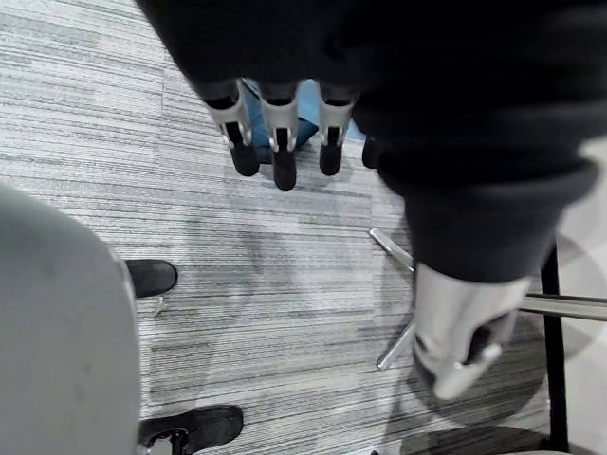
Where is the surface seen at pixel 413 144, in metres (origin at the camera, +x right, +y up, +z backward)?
(0.018, 0.017, -0.052)

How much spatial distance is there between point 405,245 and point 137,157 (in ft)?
1.996

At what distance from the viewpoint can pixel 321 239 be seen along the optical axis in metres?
0.630

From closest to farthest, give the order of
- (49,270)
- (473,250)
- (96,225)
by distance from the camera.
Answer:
(473,250), (49,270), (96,225)

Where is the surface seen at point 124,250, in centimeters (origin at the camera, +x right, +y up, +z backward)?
(-31.8, -2.6, -48.3)

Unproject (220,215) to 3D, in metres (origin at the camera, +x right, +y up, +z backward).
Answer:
(-0.178, 0.038, -0.550)

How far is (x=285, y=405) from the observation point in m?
0.564

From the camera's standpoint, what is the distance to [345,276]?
64.4 cm

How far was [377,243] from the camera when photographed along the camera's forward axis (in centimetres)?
68.8

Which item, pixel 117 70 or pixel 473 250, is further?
pixel 117 70

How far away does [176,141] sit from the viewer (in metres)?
0.533

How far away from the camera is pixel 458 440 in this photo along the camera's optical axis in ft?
2.354

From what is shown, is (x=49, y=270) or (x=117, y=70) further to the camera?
(x=117, y=70)

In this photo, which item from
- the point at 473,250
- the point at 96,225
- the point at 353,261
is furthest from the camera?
the point at 353,261

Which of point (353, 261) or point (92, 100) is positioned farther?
point (353, 261)

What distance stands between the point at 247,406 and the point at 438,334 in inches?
22.53

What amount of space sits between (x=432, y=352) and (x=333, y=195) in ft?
1.927

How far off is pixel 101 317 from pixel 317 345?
1.624 feet

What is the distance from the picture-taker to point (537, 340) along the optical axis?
0.801 meters

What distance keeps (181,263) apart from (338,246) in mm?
322

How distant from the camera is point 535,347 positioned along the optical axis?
0.796 meters

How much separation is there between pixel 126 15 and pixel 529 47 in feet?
2.366

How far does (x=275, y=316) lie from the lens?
0.573 metres
